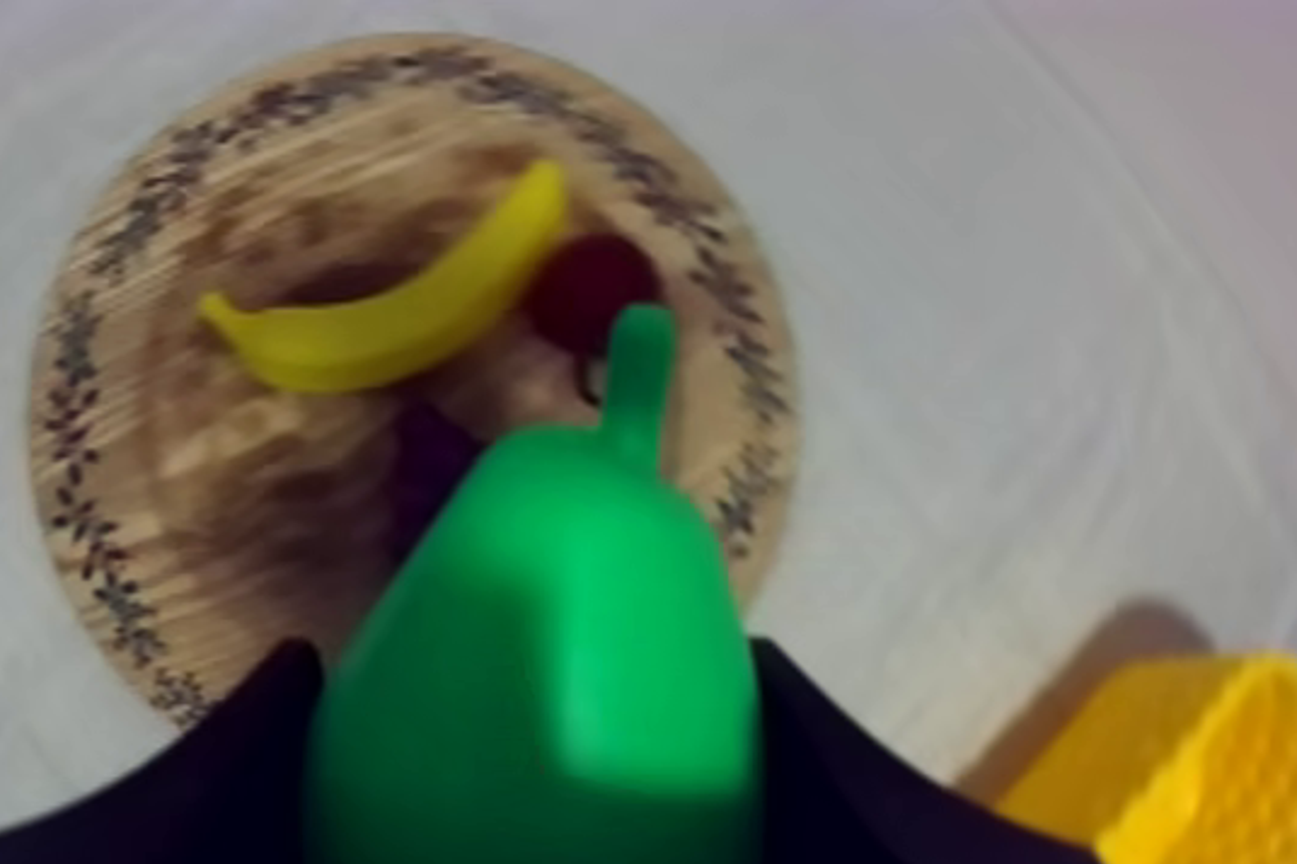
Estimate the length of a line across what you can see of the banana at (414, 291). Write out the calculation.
Actual size ≈ 12.5 cm
Opposite edges: (243, 360), (557, 234)
Size in the image = sqrt((557 - 243)^2 + (360 - 234)^2) = 338 px
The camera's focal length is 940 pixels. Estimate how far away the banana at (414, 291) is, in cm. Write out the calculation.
Distance from the camera = focal length * actual size / size in the image = 940 * 12.5 / 338 = 34.8 cm
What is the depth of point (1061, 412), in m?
0.41
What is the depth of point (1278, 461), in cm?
43.2
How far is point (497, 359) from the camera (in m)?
0.36
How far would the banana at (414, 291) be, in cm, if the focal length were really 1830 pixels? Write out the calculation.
Distance from the camera = focal length * actual size / size in the image = 1830 * 12.5 / 338 = 67.7 cm
